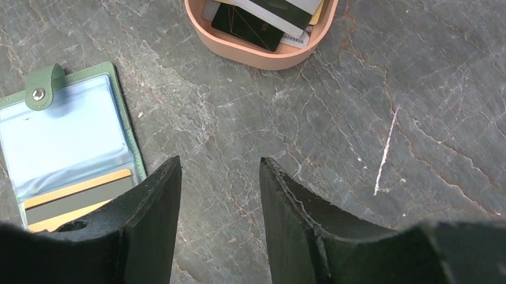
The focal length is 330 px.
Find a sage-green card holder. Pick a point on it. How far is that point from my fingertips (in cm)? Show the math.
Where the fingertips would meet: pixel (219, 163), depth ≈ 15.0 cm
Sage-green card holder: pixel (68, 144), depth ≈ 25.1 cm
Ahead = object depth − fingertip depth = 25.1 − 15.0 = 10.1 cm
Right of the fingertips ≈ -11.6 cm
Down from the fingertips ≈ -0.3 cm
Straight-line distance = √(ahead² + right² + down²) = √(10.1² + (-11.6)² + (-0.3)²) = 15.4 cm
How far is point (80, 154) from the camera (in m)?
0.249
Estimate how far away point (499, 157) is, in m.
0.238
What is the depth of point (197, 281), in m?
0.242
